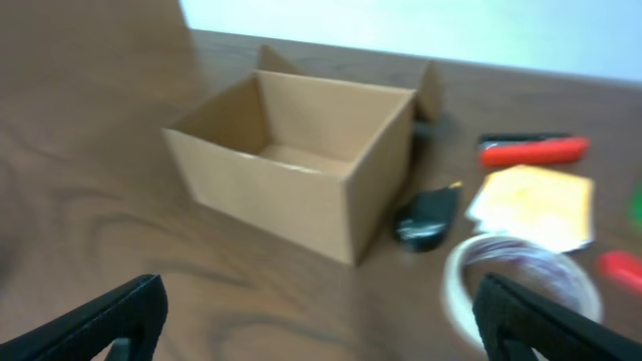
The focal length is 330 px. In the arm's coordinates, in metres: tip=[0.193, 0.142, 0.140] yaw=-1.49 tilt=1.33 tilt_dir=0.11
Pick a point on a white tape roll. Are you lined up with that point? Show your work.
White tape roll: pixel (547, 264)
Going straight down, the gripper lands: below the image
Error right in the image ≈ 0.157 m
Error up in the image ≈ 0.101 m
Image right, in the arm's axes = (cos(yaw), sin(yaw)) = (cos(-1.49), sin(-1.49)) = (0.081, -0.997)
Image up, in the arm's axes = (-sin(yaw), cos(yaw)) = (0.997, 0.081)
Move = error right · image right + error up · image up = 0.157 · (0.081, -0.997) + 0.101 · (0.997, 0.081) = (0.113, -0.148) m
New position = tip + move = (0.193, 0.142) + (0.113, -0.148) = (0.306, -0.006) m
Distance to move = √(0.113² + (-0.148)²) = 0.186 m
Lined up (within 0.02 m)? 0.186 ≥ 0.02, so no
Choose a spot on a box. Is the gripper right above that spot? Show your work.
Box: pixel (291, 148)
Going straight down, the gripper lands: below the image
Error right in the image ≈ -0.056 m
Error up in the image ≈ 0.304 m
Image right, in the arm's axes = (cos(yaw), sin(yaw)) = (cos(-1.49), sin(-1.49)) = (0.081, -0.997)
Image up, in the arm's axes = (-sin(yaw), cos(yaw)) = (0.997, 0.081)
Move = error right · image right + error up · image up = -0.056 · (0.081, -0.997) + 0.304 · (0.997, 0.081) = (0.299, 0.080) m
New position = tip + move = (0.193, 0.142) + (0.299, 0.080) = (0.492, 0.222) m
Distance to move = √(0.299² + 0.080²) = 0.310 m
Lined up (within 0.02 m)? 0.310 ≥ 0.02, so no
